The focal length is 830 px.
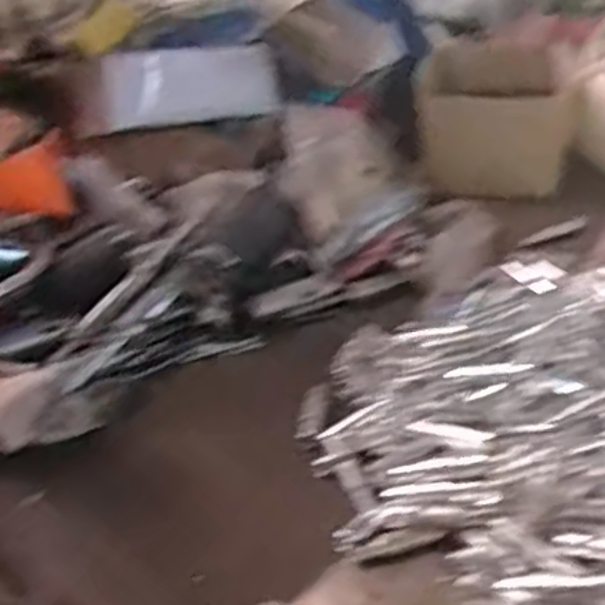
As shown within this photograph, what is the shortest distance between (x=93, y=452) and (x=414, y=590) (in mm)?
225

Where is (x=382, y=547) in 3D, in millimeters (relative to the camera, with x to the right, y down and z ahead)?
(43, 133, 449)

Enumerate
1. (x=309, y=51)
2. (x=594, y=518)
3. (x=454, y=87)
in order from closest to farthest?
(x=594, y=518) < (x=309, y=51) < (x=454, y=87)

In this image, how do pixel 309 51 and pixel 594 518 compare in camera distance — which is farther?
pixel 309 51

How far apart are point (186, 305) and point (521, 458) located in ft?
0.955

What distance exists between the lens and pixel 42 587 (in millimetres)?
467

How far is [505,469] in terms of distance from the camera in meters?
0.432

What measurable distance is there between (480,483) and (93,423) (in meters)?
0.256

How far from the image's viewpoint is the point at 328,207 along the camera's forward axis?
677 millimetres

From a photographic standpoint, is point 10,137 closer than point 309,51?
Yes

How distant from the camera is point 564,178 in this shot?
2.625ft

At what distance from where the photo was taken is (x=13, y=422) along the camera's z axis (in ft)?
1.686

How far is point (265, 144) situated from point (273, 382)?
0.867ft

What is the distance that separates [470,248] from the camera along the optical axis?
0.687m

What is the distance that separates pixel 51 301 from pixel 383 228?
26.9cm

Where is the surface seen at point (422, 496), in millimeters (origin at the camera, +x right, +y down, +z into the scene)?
(66, 106, 453)

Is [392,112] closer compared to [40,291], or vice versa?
[40,291]

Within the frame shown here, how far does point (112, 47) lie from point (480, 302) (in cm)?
38.4

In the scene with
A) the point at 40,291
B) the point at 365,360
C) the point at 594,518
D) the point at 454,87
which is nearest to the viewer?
the point at 594,518

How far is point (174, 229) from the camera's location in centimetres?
71.6

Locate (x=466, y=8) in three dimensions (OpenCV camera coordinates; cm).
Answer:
(22.1, -39.6, 110.4)

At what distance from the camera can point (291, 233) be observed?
2.295 feet

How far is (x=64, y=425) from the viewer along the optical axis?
21.06 inches
